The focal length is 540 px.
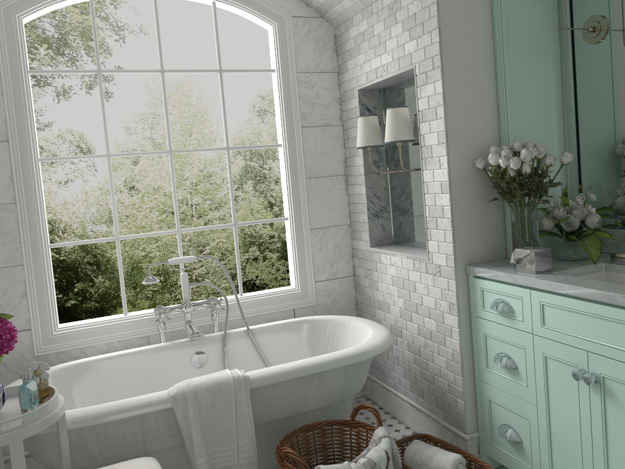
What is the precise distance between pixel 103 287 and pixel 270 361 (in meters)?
5.50

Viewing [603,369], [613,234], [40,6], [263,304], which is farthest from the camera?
[263,304]

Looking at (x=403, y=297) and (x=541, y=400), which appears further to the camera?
(x=403, y=297)

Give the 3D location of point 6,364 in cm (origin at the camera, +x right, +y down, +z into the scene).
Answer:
(-179, 90, 317)

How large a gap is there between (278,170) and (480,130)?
6393 millimetres

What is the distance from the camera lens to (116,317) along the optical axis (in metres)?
3.41

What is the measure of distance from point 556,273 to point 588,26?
136cm

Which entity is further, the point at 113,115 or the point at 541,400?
the point at 113,115

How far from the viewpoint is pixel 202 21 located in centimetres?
859

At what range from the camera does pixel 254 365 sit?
3418 mm

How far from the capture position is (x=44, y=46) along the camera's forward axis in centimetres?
775

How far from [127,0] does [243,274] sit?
4611 millimetres

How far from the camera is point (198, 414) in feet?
7.98

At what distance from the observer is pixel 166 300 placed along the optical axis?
8.50 metres

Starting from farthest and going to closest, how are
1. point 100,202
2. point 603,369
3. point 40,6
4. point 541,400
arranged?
point 100,202
point 40,6
point 541,400
point 603,369

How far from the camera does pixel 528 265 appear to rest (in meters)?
2.60

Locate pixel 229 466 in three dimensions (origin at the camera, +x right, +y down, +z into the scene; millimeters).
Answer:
(-386, 1188, 2526)

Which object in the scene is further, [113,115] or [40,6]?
[113,115]

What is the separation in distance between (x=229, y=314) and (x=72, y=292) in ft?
17.2

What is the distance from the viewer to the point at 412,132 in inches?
125

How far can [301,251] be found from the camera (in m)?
3.86

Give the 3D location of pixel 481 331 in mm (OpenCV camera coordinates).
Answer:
(898, 634, 2869)

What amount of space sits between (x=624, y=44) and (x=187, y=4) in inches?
283
